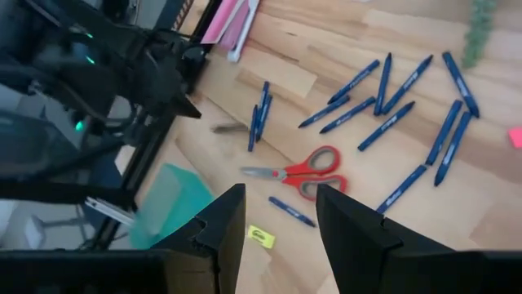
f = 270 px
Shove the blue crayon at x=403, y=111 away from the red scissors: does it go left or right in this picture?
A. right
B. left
A
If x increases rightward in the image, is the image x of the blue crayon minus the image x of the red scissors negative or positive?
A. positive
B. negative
A
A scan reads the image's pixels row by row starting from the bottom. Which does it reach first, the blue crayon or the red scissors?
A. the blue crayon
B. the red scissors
B
